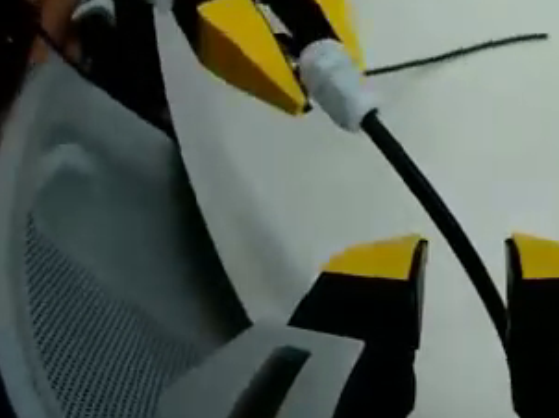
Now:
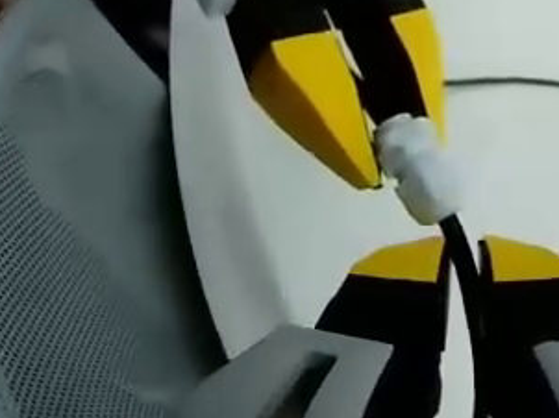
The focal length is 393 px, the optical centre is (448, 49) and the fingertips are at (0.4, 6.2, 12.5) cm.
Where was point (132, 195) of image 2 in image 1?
[162, 235]
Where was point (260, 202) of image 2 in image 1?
[272, 206]
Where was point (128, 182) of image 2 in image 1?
[156, 222]
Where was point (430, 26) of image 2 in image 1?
out of view
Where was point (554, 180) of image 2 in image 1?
[549, 124]
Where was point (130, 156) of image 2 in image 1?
[155, 204]
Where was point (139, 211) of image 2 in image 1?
[171, 245]
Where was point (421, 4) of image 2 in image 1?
out of view
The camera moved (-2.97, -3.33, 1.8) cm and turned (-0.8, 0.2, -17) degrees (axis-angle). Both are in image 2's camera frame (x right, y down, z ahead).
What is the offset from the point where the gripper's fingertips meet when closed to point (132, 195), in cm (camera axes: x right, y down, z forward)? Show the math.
Match in image 1: (162, 235)
Lens distortion: too large to triangulate
Depth ≈ 20.5 cm
Right of the camera ≈ -23.5 cm
Down from the camera ≈ 10.8 cm
From the fingertips = (right, down, depth) − fingertips = (-23.5, 10.8, 20.5) − (0.4, 6.2, 12.5) = (-23.9, 4.6, 8.0) cm
Between the fingers? no
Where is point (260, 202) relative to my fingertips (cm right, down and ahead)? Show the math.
Match in image 1: (272, 206)
Lens distortion: too large to triangulate
Depth ≈ 25.8 cm
Right of the camera ≈ -14.4 cm
Down from the camera ≈ 11.6 cm
From the fingertips = (right, down, depth) − fingertips = (-14.4, 11.6, 25.8) − (0.4, 6.2, 12.5) = (-14.8, 5.4, 13.3) cm
Between the fingers? no
